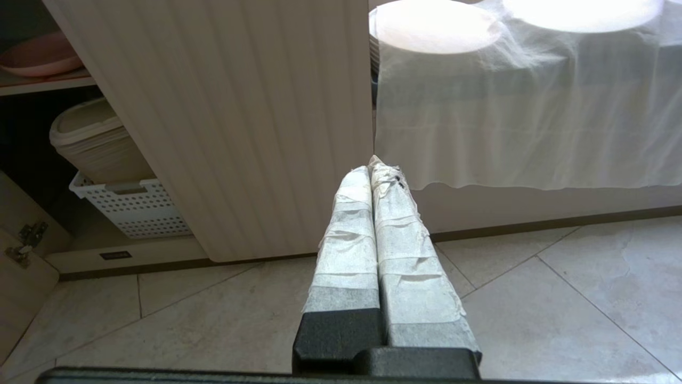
> Let me know the depth of the floor at (533, 298). (Unit: metres)
0.744 m.
> Let me know the depth of pixel (132, 356). (Unit: metres)
0.747 m.
> Let me know the depth of pixel (134, 307). (Unit: metres)
0.828 m.
> Let me know the depth of pixel (196, 81). (Unit: metres)
0.515 m.
> Let me know the depth of pixel (538, 304). (Unit: metres)
0.734 m.
> Let me know the depth of pixel (610, 331). (Unit: metres)
0.687 m.
> What's the distance from my viewpoint to pixel (233, 16), in metres?
0.453 m.
> i need the depth for pixel (349, 28)
(Unit: metres)
0.475 m.
